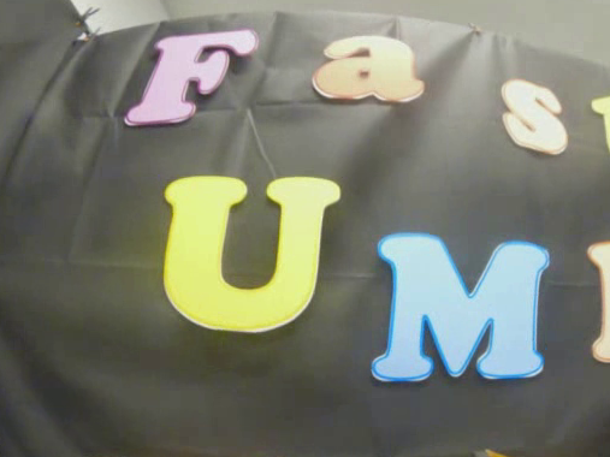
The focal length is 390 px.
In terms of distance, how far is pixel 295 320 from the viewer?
0.707 meters

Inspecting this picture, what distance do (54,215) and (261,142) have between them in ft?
1.744

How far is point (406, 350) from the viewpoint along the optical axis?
673mm

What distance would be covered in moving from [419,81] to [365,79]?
0.471 feet

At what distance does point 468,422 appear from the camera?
2.022 ft

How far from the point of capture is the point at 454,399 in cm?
63.7

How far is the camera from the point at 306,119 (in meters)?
0.888

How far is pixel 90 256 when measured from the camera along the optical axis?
0.754 metres

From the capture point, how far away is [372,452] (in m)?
0.615

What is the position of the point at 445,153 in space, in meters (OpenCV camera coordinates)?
(0.317, -0.208, 0.840)

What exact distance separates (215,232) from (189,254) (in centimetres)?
7.3

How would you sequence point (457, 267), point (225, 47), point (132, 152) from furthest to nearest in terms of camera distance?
point (225, 47) → point (132, 152) → point (457, 267)

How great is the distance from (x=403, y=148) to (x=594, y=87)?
79.4 centimetres

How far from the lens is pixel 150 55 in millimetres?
978

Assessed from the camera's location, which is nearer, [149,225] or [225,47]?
[149,225]

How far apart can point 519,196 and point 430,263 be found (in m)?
0.302

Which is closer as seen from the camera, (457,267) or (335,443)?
(335,443)

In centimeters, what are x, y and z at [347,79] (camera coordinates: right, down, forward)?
(9.2, -44.6, 94.1)

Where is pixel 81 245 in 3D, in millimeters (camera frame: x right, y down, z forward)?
(-506, 21, 762)

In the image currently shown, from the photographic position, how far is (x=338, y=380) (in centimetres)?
66.6

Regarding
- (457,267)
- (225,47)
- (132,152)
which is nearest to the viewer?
(457,267)

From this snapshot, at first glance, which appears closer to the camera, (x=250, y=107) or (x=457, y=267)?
(x=457, y=267)

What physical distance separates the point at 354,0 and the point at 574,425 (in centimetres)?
170.0
